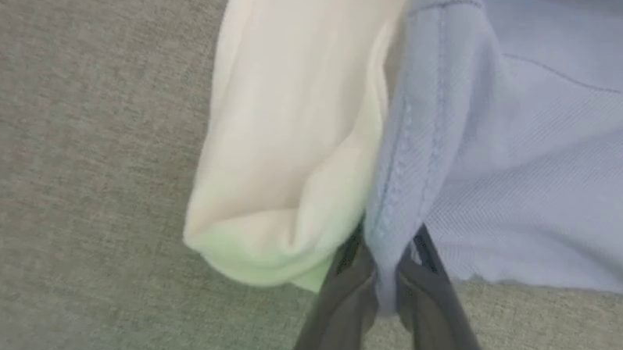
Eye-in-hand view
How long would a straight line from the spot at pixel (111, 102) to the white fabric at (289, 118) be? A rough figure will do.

approximately 5 centimeters

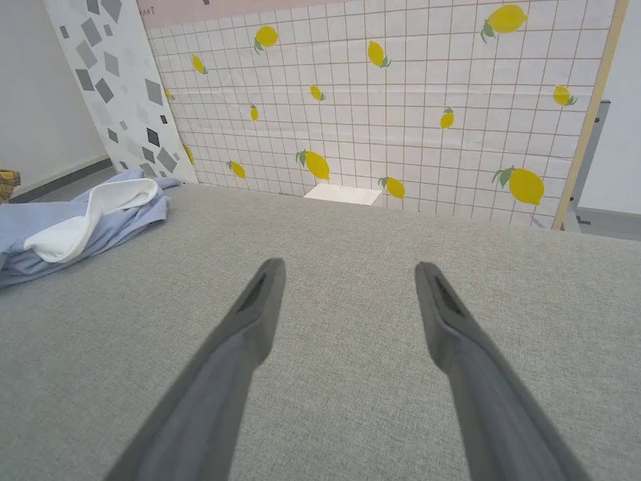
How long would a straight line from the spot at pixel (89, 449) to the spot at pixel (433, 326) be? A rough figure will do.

approximately 25 centimeters

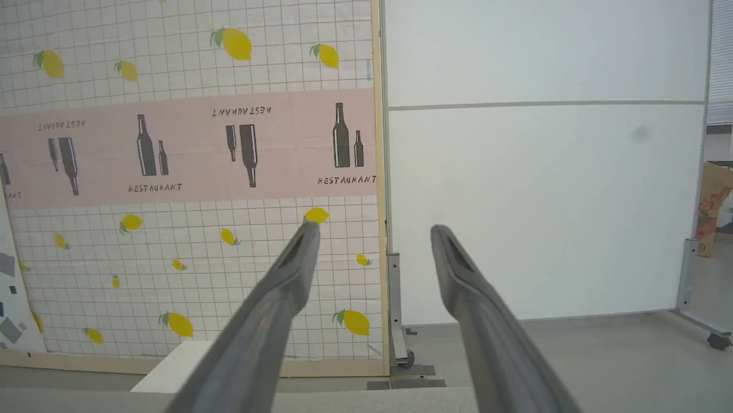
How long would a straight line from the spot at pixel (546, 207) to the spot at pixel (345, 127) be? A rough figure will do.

approximately 80 centimeters

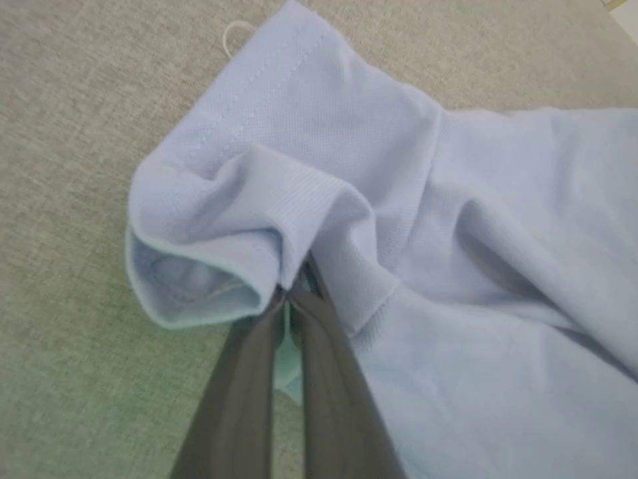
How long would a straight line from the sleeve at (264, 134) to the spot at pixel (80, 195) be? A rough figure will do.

approximately 6 centimeters

